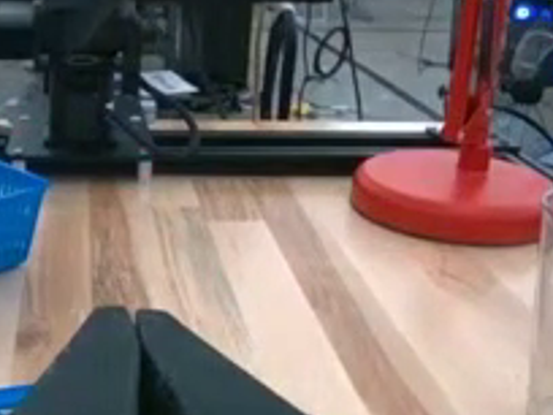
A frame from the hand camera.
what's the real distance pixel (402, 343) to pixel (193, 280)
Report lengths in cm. 13
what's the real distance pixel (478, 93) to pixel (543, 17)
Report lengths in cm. 346
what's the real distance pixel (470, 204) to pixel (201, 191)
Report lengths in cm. 20
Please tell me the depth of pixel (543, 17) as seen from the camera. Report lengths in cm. 397
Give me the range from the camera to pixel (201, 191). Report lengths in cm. 73
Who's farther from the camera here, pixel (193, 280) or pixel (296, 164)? pixel (296, 164)
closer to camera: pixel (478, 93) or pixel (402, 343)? pixel (402, 343)
